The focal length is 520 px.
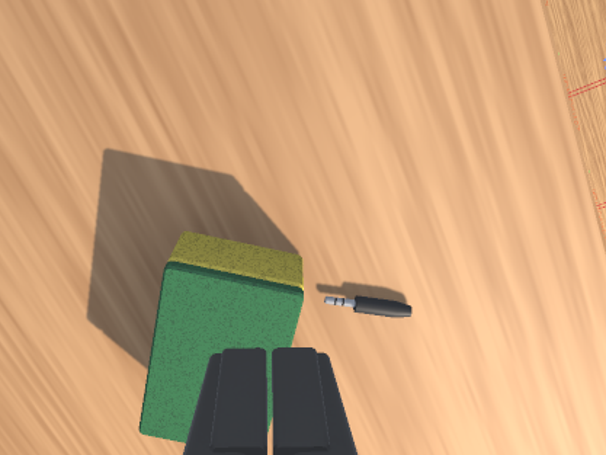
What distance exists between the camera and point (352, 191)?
0.734ft

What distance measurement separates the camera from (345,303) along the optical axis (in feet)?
0.785

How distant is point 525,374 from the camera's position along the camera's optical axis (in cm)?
26.2

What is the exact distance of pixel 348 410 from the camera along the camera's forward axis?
10.65 inches

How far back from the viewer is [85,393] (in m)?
0.265

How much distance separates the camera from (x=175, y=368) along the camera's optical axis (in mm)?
215

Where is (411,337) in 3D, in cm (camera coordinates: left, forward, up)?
(-5.1, 25.4, -5.2)

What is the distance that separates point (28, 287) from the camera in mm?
240

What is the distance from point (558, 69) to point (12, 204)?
23.6 centimetres

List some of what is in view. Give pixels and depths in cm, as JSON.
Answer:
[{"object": "sponge", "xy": [214, 317], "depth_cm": 20.6}, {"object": "plug", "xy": [372, 305], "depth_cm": 23.8}]

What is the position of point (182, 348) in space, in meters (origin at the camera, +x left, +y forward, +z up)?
(0.050, 0.211, -0.049)

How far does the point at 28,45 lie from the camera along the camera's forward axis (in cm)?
19.7
